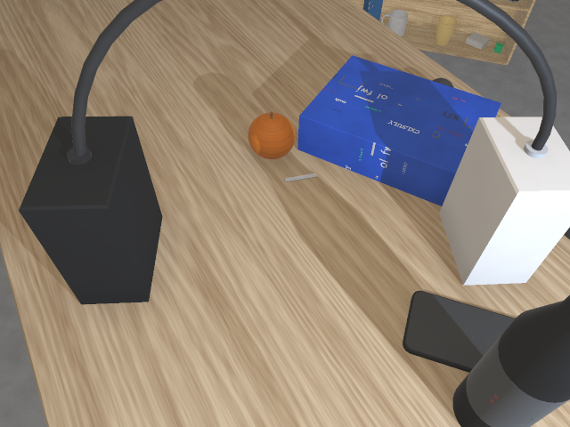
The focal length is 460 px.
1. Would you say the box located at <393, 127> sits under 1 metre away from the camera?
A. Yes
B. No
A. Yes
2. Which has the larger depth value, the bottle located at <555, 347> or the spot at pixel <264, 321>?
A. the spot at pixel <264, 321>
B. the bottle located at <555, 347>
A. the spot at pixel <264, 321>
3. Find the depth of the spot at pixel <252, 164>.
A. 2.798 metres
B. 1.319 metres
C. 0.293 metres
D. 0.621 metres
D. 0.621 metres
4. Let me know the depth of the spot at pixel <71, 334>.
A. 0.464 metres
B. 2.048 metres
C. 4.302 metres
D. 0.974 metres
A. 0.464 metres
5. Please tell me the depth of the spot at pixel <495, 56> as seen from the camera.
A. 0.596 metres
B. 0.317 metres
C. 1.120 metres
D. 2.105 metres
D. 2.105 metres
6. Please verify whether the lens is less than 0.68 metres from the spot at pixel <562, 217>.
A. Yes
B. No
A. Yes
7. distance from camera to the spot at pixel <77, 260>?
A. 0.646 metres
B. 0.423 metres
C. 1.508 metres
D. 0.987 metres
B. 0.423 metres
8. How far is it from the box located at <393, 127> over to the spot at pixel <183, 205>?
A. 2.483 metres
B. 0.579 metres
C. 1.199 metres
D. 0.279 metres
D. 0.279 metres
